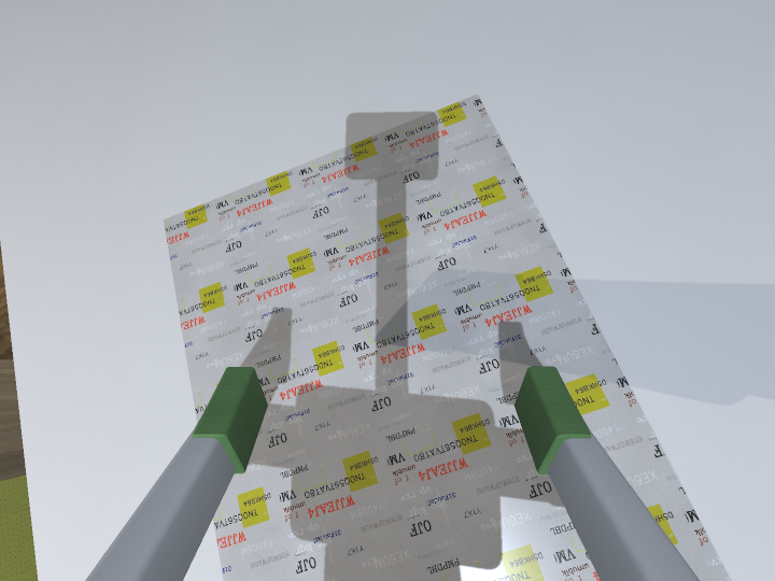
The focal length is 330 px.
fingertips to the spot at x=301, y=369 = 0.063 meters
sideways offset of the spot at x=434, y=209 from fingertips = Right by 0.024 meters
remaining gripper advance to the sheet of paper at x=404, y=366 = 0.028 meters
